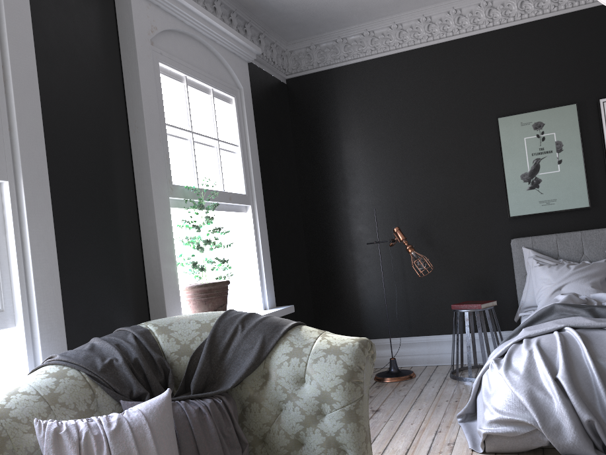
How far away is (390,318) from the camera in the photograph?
21.9ft

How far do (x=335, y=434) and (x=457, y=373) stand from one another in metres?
3.40

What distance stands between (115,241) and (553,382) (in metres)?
2.82

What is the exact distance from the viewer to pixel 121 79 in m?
4.06

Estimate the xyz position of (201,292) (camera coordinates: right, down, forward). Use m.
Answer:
(-0.74, 0.47, 4.25)

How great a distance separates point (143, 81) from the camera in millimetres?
4060

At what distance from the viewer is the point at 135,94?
403cm

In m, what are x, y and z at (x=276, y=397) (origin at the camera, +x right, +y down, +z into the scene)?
(-0.12, 0.79, 2.71)

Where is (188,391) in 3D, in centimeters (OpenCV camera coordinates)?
(-54, 77, 273)

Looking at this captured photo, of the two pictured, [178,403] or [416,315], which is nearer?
[178,403]

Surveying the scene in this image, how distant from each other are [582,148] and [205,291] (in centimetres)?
412

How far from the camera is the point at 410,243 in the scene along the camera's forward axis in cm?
660

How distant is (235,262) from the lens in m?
5.64

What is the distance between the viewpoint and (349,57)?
6.83 meters

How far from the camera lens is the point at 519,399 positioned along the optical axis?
3.51 m

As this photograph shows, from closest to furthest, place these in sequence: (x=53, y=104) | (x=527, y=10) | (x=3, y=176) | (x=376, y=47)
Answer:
1. (x=3, y=176)
2. (x=53, y=104)
3. (x=527, y=10)
4. (x=376, y=47)

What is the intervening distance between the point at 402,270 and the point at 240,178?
7.54 feet

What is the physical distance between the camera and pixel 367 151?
267 inches

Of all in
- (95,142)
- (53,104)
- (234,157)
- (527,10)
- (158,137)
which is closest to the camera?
(53,104)

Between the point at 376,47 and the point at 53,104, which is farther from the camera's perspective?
the point at 376,47

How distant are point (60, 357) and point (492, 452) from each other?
8.61 feet

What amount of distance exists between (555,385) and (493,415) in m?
0.42

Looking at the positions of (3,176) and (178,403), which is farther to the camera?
(3,176)
